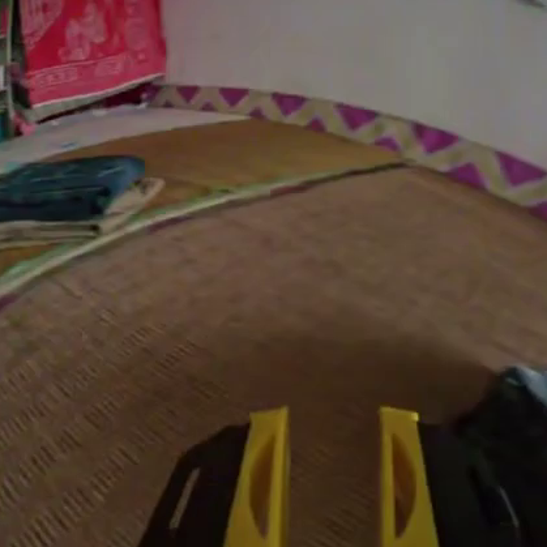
foreground pick, point (508,411) vs point (223,304) = Point (508,411).
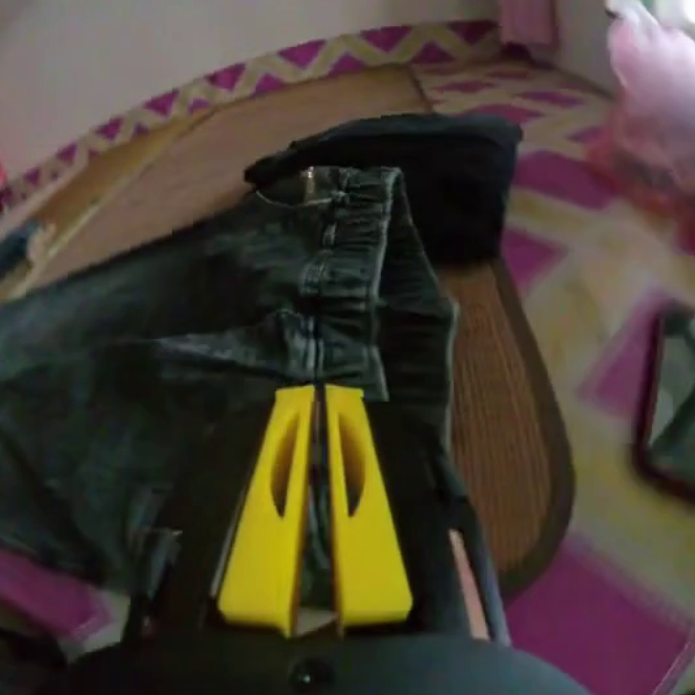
foreground pick, point (391,196) vs point (141,88) = Point (391,196).
